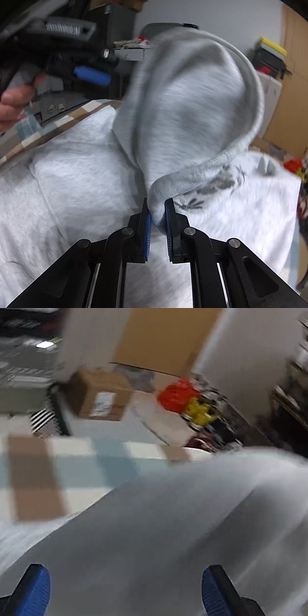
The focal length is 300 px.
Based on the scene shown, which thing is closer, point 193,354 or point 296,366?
point 296,366

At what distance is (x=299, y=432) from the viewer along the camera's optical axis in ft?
4.571

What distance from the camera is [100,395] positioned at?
116.4 cm

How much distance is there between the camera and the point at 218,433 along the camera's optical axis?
1514 millimetres

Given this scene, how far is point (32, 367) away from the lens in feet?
2.983

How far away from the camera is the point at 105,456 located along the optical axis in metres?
0.381

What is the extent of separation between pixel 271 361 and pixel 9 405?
146.6 centimetres

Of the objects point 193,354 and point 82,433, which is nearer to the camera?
point 82,433

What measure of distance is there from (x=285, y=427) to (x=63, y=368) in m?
1.123

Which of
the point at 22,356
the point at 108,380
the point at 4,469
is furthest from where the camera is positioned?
the point at 108,380

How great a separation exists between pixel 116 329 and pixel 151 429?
0.481 metres

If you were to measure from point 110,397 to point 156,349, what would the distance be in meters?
0.941

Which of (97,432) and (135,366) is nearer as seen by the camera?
(97,432)

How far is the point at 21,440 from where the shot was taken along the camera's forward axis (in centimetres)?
33.3

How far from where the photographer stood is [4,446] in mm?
315

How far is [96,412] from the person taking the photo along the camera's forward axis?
3.967 feet

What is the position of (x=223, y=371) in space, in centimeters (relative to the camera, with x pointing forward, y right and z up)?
(195.4, 48.4, 63.4)

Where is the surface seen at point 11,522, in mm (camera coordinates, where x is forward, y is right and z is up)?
(243, -129, -53)

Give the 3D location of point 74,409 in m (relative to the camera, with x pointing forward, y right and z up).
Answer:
(1.178, -0.324, 0.222)

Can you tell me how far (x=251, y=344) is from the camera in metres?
1.755

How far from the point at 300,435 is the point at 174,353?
1093mm

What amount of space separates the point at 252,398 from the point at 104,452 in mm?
1586

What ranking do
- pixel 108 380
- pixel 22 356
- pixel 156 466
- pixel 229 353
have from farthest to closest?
pixel 229 353
pixel 108 380
pixel 22 356
pixel 156 466
